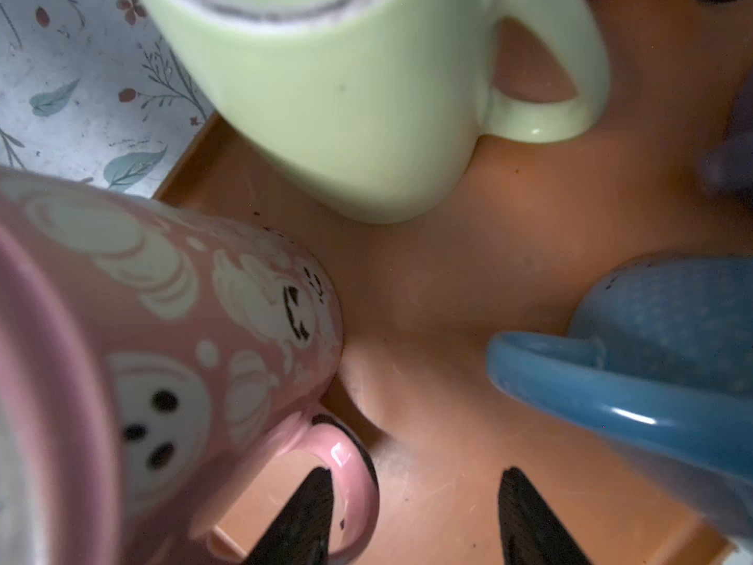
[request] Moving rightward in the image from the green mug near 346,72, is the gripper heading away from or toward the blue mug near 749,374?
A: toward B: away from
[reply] A
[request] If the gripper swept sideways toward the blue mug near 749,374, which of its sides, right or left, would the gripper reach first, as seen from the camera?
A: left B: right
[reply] A
